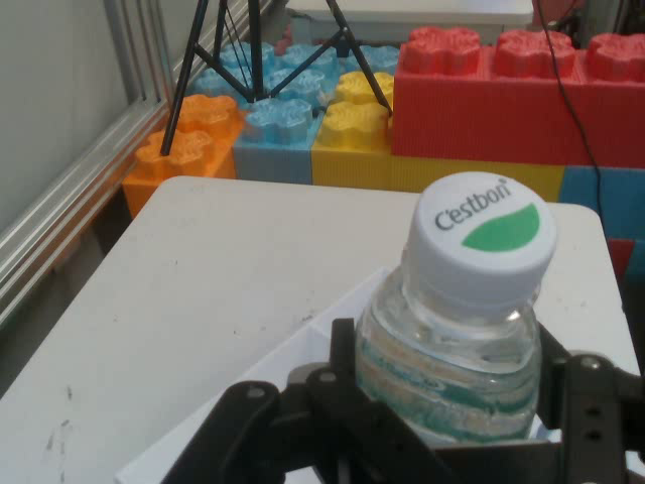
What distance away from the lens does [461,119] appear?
1.041m

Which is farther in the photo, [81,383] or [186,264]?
[186,264]

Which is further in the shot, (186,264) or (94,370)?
(186,264)

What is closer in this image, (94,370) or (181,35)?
(94,370)

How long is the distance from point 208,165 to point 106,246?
273 mm

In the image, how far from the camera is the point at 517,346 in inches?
5.67

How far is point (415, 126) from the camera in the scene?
1.064 metres

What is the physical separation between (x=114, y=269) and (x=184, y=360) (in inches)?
7.08

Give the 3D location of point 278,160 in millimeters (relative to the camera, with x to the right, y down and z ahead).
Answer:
(-85, -153, 1159)

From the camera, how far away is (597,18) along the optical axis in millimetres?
1895

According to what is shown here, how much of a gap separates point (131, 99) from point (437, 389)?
47.50 inches

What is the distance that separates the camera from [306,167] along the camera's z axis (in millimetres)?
1158

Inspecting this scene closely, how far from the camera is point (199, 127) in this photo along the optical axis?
116.3 centimetres

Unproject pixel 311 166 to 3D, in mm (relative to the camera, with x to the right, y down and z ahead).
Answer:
(-22, -141, 1154)

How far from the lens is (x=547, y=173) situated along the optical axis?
1.077 metres

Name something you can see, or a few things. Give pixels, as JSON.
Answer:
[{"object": "clear plastic water bottle", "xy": [459, 334]}]

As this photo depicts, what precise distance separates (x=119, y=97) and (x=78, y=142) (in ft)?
0.551

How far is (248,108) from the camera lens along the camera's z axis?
4.079 ft
